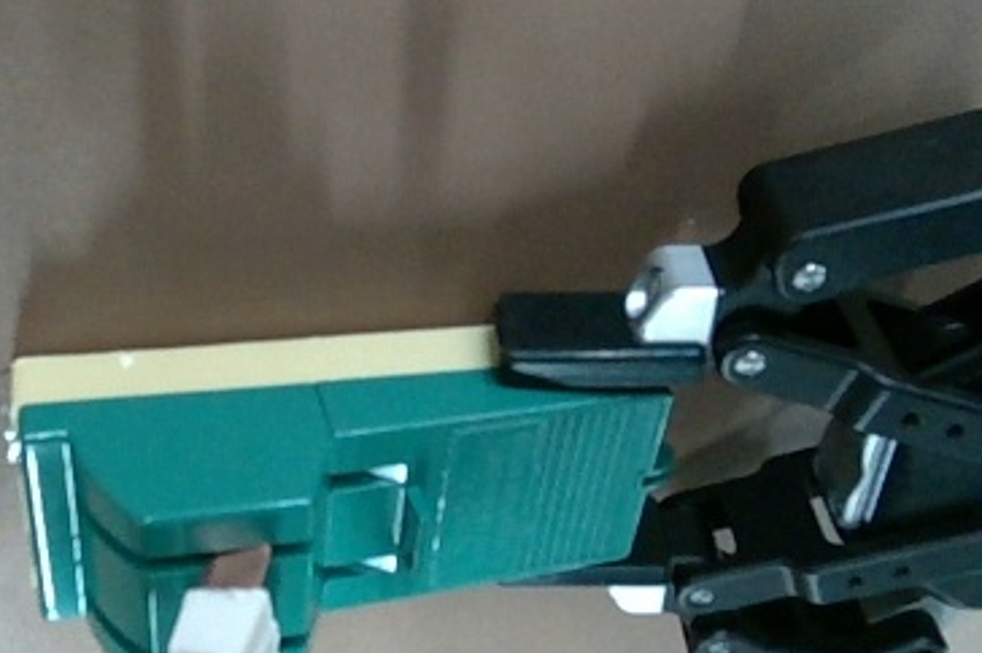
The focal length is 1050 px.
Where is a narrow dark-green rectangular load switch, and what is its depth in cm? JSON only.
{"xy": [395, 473], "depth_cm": 18.7}
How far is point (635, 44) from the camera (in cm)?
18.3
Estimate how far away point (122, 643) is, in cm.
17.7
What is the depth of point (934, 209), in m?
0.16
